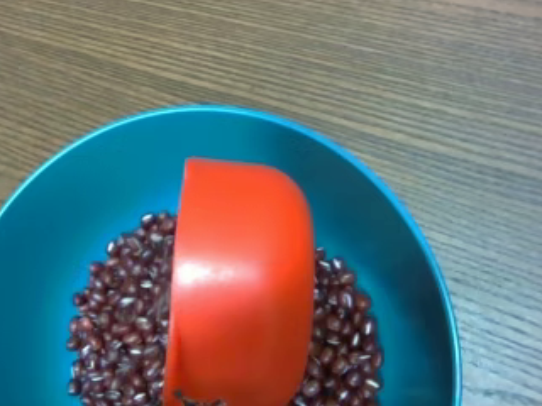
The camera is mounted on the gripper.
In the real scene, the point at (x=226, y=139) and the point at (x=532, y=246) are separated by 15.2 cm, point to point.
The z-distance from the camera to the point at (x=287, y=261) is 12.1 cm.
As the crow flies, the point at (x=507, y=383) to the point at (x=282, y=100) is 17.1 cm.
